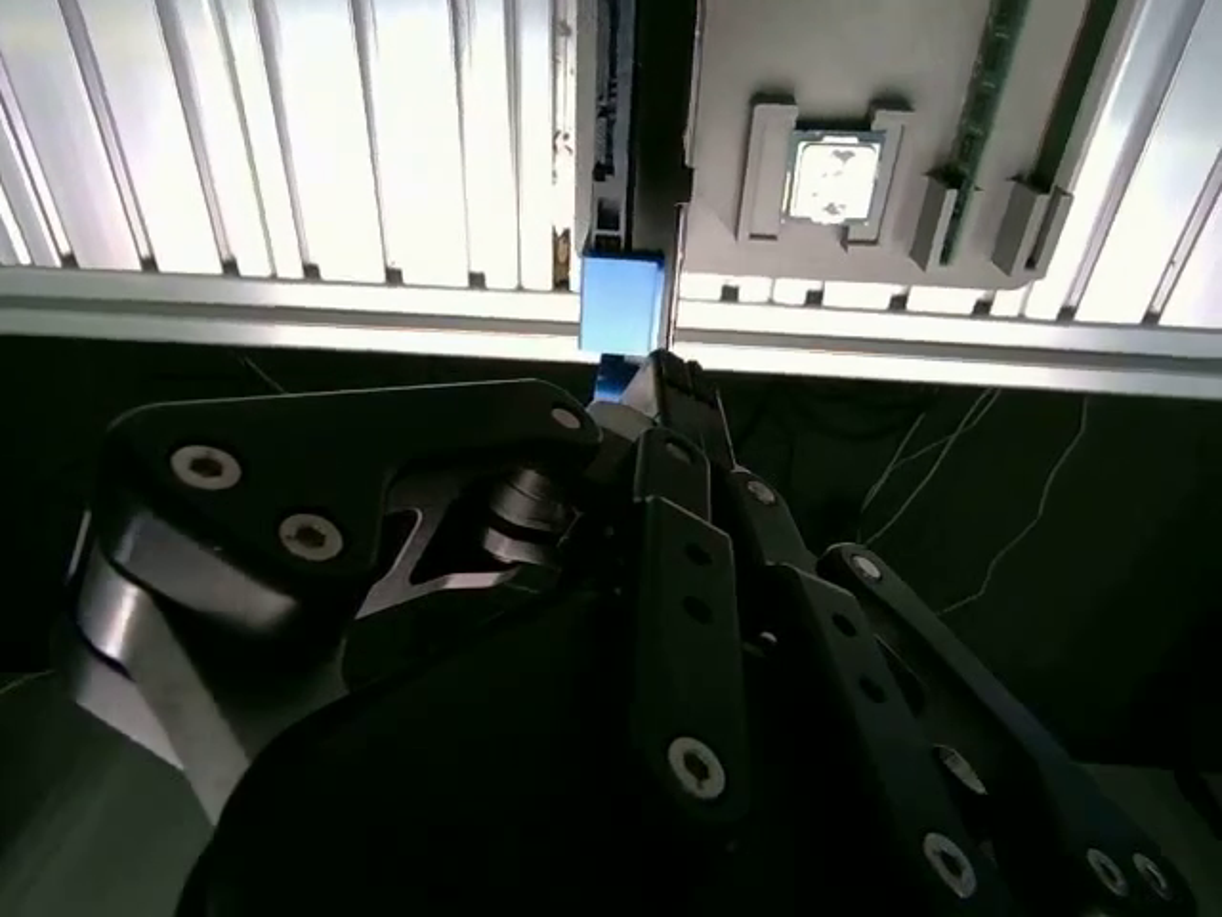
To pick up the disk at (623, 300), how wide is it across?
Approximately 21 mm.
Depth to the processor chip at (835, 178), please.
It's roughly 306 mm from the lens.
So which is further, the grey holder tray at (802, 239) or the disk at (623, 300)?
The grey holder tray is further.
